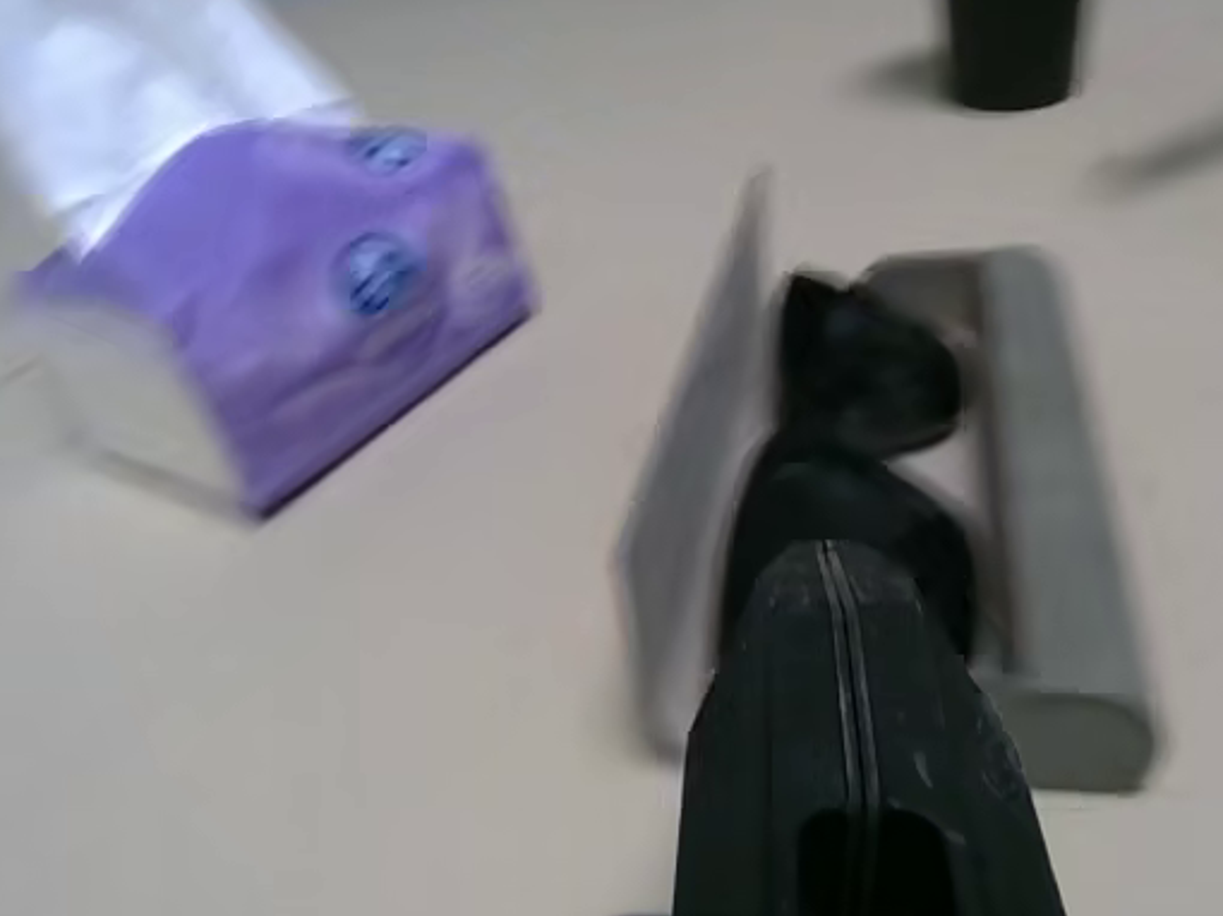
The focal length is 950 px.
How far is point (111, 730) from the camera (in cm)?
19.8
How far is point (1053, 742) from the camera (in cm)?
15.1
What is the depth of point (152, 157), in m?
0.25
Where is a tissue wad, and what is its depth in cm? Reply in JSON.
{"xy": [298, 276], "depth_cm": 24.4}
